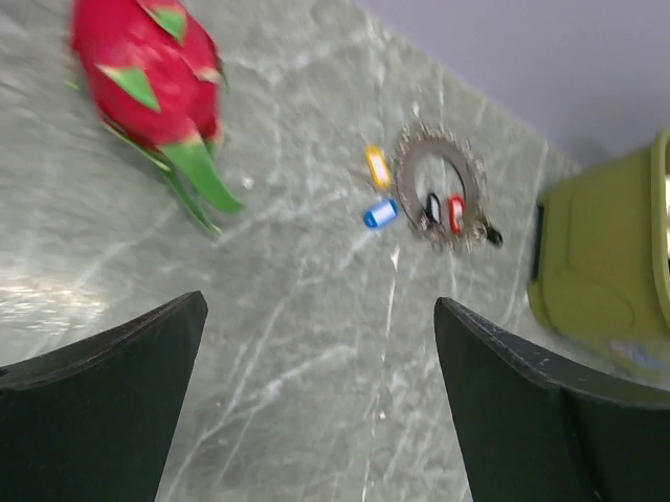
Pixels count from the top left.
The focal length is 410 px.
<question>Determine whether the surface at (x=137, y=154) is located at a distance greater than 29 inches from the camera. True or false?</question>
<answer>false</answer>
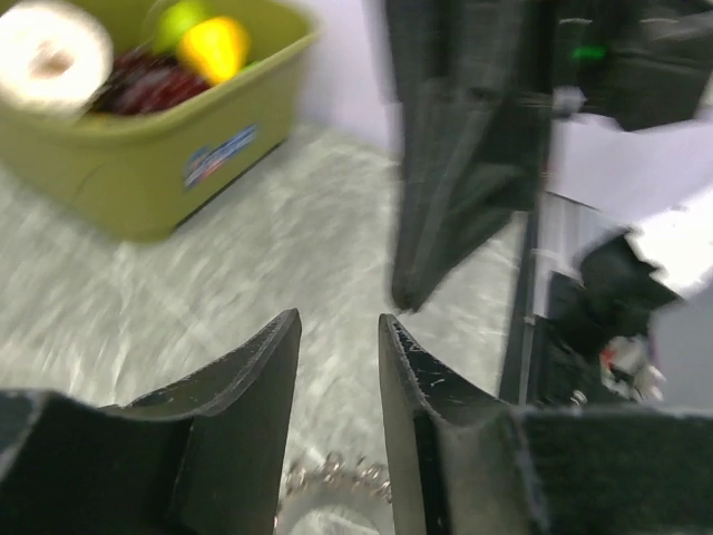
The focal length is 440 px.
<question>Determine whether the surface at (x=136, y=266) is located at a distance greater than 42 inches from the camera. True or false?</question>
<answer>false</answer>
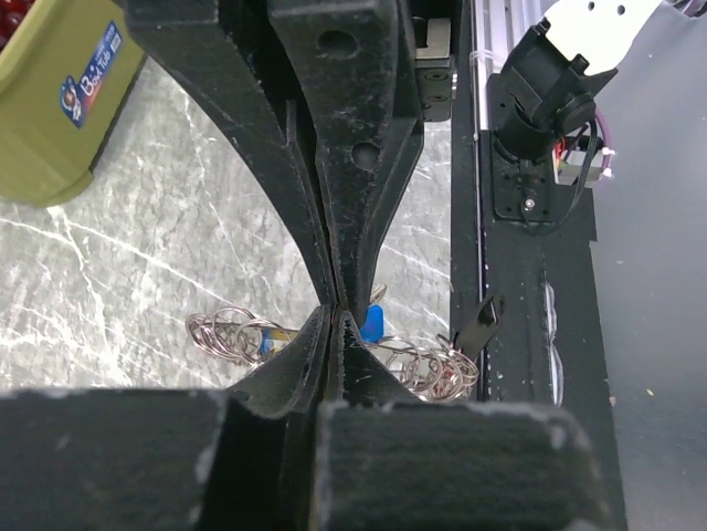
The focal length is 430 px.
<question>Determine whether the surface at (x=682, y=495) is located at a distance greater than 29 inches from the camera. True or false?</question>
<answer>false</answer>
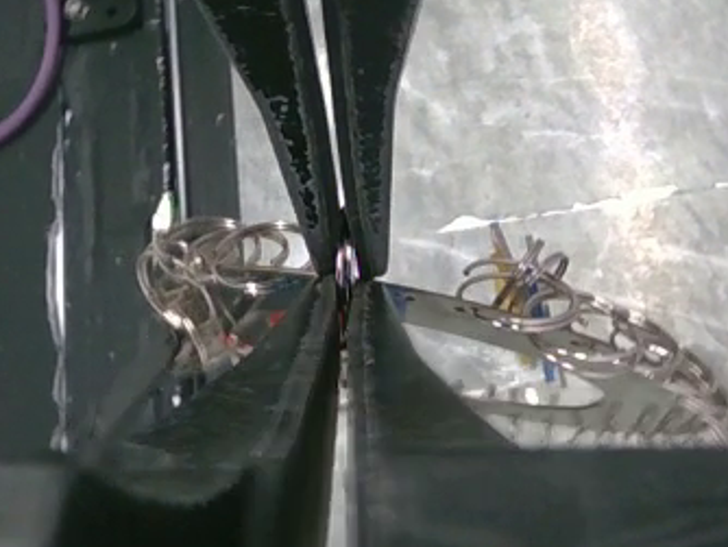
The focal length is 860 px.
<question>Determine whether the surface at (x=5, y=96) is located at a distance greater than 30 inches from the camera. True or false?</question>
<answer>false</answer>
